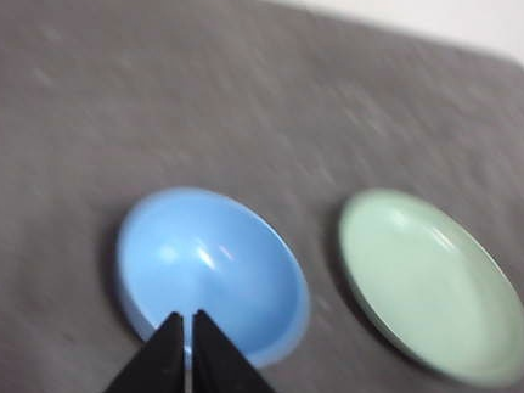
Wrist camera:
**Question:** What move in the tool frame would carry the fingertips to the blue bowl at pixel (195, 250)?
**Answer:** Right 0.004 m, down 0.115 m and forward 0.273 m

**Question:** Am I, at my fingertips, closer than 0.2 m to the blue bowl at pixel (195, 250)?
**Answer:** No

